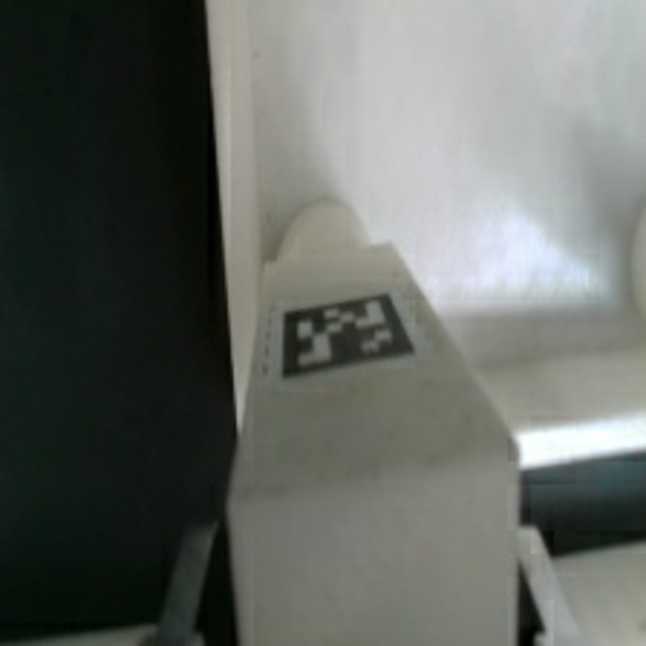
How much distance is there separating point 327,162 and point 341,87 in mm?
13

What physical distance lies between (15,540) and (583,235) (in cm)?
19.8

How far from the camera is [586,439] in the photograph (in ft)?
0.435

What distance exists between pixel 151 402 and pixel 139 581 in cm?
4.0

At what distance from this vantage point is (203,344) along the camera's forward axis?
147 millimetres

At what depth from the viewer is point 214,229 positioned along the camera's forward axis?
0.140m

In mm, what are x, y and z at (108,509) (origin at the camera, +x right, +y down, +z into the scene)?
(-75, 37, 156)

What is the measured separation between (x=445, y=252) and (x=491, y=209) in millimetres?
16

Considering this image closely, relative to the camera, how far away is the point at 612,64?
0.137m

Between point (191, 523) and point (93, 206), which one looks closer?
point (93, 206)

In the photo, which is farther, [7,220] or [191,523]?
[191,523]

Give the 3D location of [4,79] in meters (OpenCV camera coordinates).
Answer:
(-0.091, -0.038, 0.128)

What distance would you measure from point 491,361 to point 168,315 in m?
0.106

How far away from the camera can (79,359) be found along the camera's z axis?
0.477 feet

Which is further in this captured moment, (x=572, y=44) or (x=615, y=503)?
(x=615, y=503)

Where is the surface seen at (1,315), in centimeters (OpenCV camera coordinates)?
(-10.1, 0.0, 14.1)

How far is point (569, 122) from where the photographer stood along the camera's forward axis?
0.458 feet

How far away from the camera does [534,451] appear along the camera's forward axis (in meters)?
0.132

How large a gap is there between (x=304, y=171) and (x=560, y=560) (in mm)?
124

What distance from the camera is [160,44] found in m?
0.129

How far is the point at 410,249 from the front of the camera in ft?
0.473
